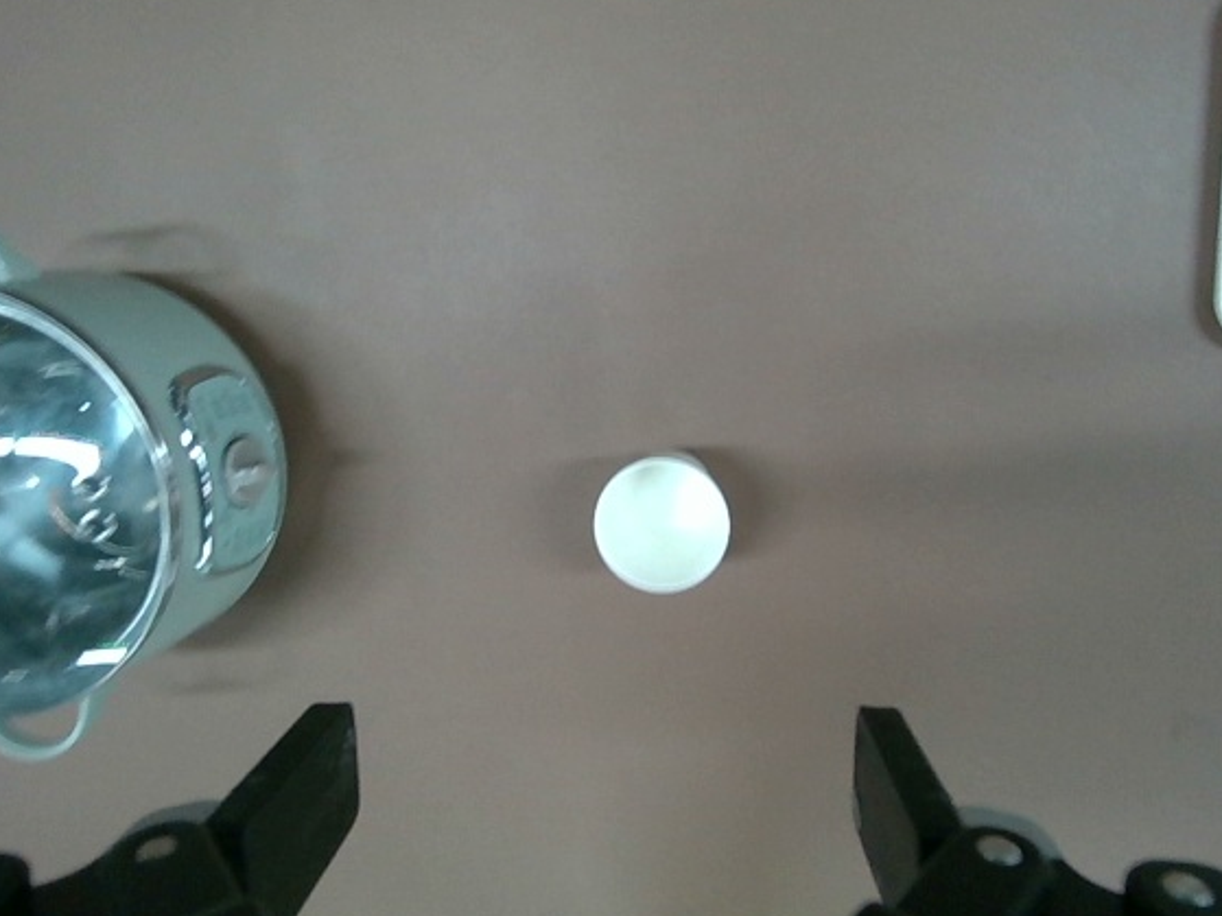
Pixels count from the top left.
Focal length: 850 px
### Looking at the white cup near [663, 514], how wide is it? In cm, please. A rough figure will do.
about 8 cm

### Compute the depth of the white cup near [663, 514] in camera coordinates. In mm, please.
about 496 mm

